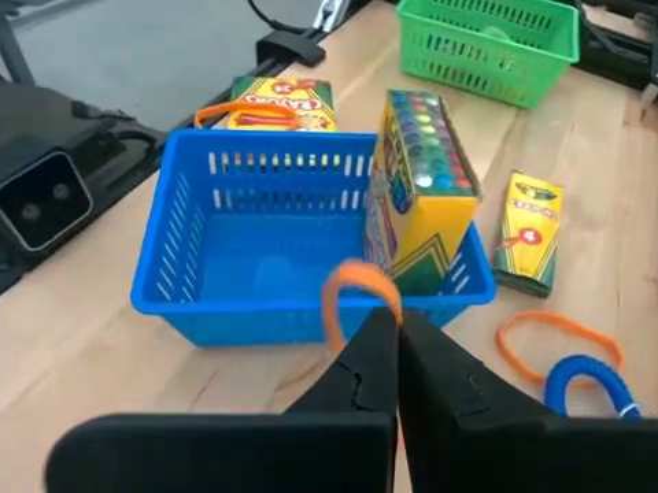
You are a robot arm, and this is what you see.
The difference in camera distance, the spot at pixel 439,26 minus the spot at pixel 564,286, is 9 cm.
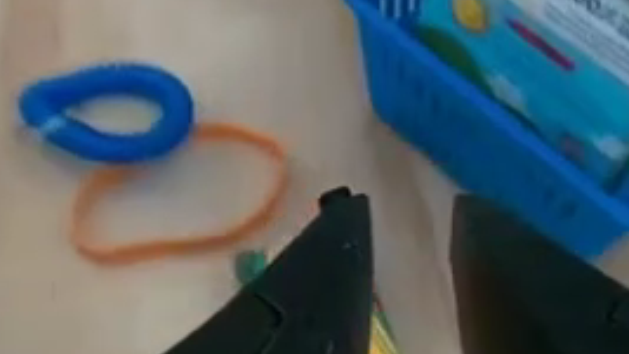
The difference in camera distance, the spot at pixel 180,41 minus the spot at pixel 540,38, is 9 cm.
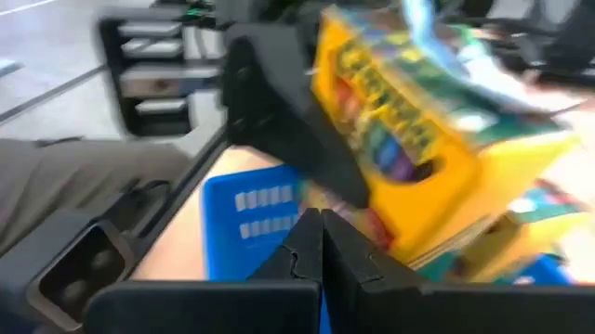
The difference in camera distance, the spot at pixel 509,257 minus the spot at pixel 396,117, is 4 cm.
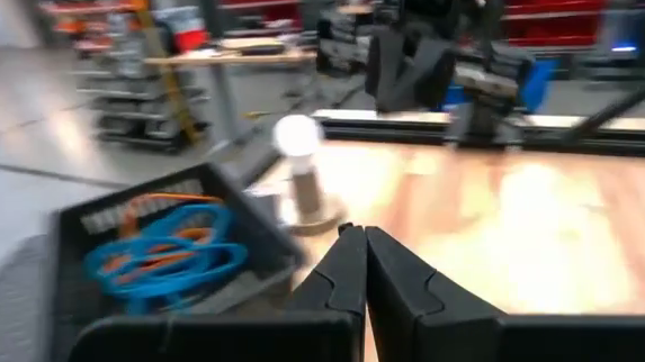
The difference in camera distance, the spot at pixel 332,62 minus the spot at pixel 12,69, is -459 cm.
